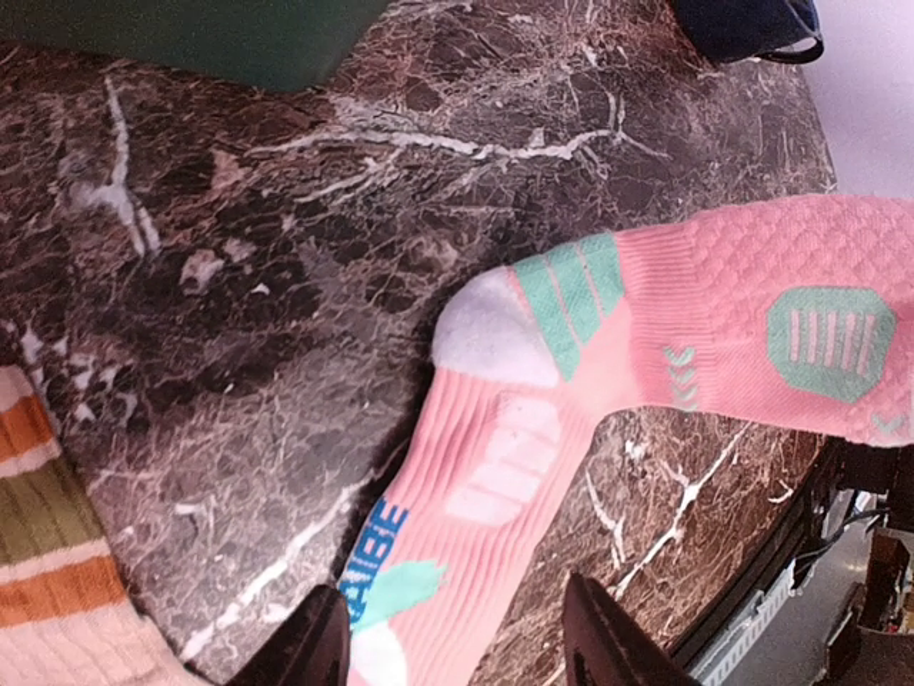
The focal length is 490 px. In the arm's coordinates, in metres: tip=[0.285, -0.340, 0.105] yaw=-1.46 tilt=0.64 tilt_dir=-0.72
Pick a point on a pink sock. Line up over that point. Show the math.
Pink sock: pixel (766, 313)
Where the gripper would land: (335, 492)
Offset right in the image ≈ 0.124 m
Offset up in the image ≈ 0.063 m
Image right, in the arm's axes = (cos(yaw), sin(yaw)) = (cos(-1.46), sin(-1.46)) = (0.111, -0.994)
Image up, in the arm's axes = (-sin(yaw), cos(yaw)) = (0.994, 0.111)
Move = offset right × image right + offset up × image up = 0.124 × (0.111, -0.994) + 0.063 × (0.994, 0.111) = (0.076, -0.116) m
Target = tip + move = (0.285, -0.340) + (0.076, -0.116) = (0.361, -0.456) m
Distance to move = √(0.076² + (-0.116)²) = 0.139 m
Lined up to begin with (within 0.02 m)? 0.139 ≥ 0.02, so no
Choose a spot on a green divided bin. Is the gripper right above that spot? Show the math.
Green divided bin: pixel (280, 43)
Where the gripper would land: (335, 492)
Offset right in the image ≈ -0.029 m
Offset up in the image ≈ 0.142 m
Image right, in the arm's axes = (cos(yaw), sin(yaw)) = (cos(-1.46), sin(-1.46)) = (0.111, -0.994)
Image up, in the arm's axes = (-sin(yaw), cos(yaw)) = (0.994, 0.111)
Move = offset right × image right + offset up × image up = -0.029 × (0.111, -0.994) + 0.142 × (0.994, 0.111) = (0.138, 0.045) m
Target = tip + move = (0.285, -0.340) + (0.138, 0.045) = (0.423, -0.295) m
Distance to move = √(0.138² + 0.045²) = 0.145 m
Lined up (within 0.02 m)? 0.145 ≥ 0.02, so no
